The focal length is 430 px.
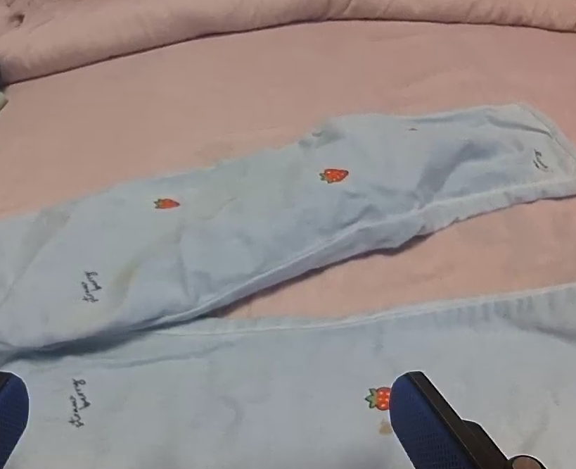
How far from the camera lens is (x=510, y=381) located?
0.232m

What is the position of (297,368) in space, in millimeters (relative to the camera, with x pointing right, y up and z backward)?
(7, -79, -251)

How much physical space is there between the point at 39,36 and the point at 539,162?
27.45 inches

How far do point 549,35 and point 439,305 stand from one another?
57.9 centimetres

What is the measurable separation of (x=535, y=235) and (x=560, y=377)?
0.384 feet

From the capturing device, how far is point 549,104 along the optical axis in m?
0.422

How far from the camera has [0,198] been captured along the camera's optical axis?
1.270ft

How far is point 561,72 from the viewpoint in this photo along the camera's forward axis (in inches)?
18.73

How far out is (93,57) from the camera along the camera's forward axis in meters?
0.580

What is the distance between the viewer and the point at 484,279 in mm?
283

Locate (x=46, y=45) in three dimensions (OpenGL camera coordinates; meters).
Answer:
(-0.363, 0.304, -0.557)

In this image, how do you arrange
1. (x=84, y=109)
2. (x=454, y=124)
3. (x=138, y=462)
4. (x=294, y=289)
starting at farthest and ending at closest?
1. (x=84, y=109)
2. (x=454, y=124)
3. (x=294, y=289)
4. (x=138, y=462)

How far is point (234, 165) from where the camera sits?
1.247 ft

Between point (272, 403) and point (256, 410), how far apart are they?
0.40 inches

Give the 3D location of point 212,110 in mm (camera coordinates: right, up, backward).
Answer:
(-79, 133, -450)

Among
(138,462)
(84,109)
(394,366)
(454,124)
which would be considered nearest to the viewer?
(138,462)

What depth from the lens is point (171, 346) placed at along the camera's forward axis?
0.860 ft

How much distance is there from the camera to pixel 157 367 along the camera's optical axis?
255mm

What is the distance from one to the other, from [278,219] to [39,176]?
29.0 cm

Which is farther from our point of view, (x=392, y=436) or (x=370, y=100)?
(x=370, y=100)

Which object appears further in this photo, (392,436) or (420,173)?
(420,173)

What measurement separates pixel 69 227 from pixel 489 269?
0.316 meters

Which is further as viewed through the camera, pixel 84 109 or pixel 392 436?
pixel 84 109
